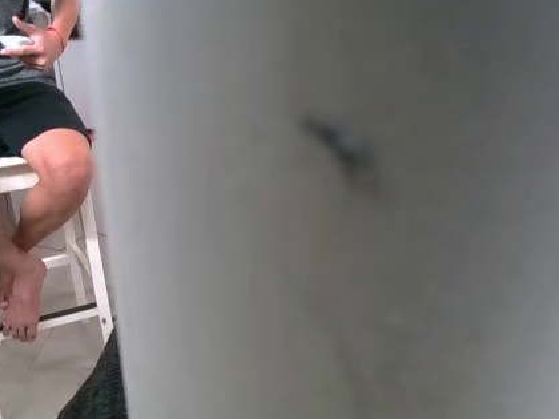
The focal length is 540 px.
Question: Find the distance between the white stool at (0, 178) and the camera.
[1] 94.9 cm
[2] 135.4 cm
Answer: 1

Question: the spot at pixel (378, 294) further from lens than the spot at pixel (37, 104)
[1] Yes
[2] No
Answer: 2

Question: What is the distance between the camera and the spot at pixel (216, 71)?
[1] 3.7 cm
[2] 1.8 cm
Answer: 1

